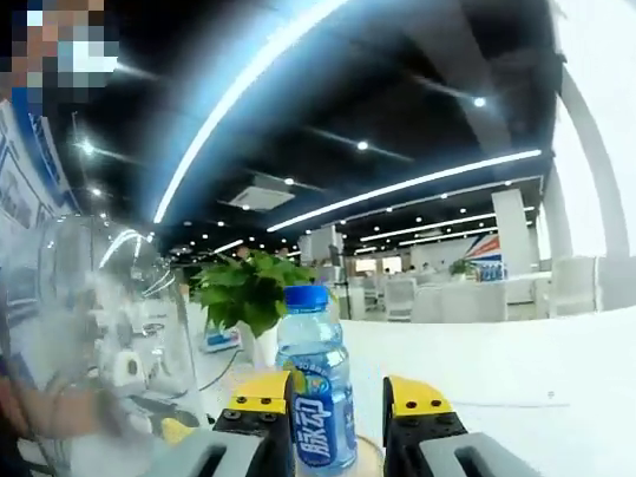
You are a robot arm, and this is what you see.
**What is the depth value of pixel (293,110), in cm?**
258.6 cm

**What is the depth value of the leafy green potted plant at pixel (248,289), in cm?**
58.4 cm

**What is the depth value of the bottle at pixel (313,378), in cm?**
18.2 cm

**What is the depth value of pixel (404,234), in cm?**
499.2 cm

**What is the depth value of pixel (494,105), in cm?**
219.4 cm

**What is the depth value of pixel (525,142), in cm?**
264.9 cm

